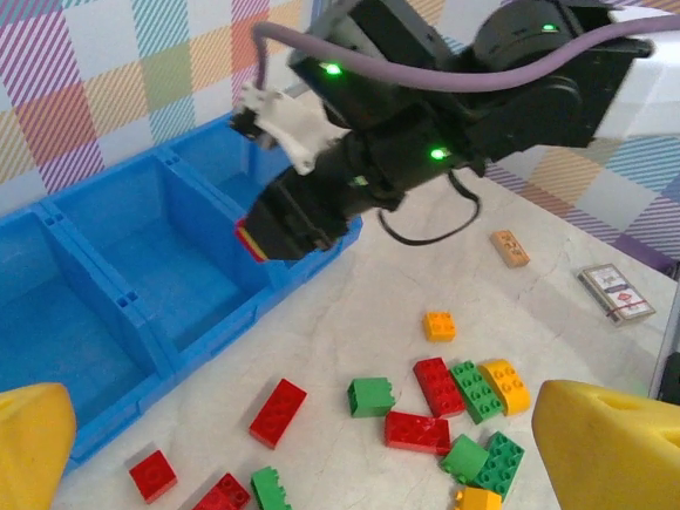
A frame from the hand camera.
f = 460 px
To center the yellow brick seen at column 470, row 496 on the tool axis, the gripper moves 16.6 centimetres right and 34.9 centimetres down.
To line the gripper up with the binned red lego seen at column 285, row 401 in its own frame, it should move 1.3 centimetres left and 29.3 centimetres down.
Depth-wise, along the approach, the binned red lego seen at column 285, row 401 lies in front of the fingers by 28.4 centimetres.
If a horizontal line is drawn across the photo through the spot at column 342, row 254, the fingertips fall below it.
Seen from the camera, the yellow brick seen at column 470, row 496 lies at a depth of 44.1 centimetres.
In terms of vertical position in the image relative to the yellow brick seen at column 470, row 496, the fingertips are further up.
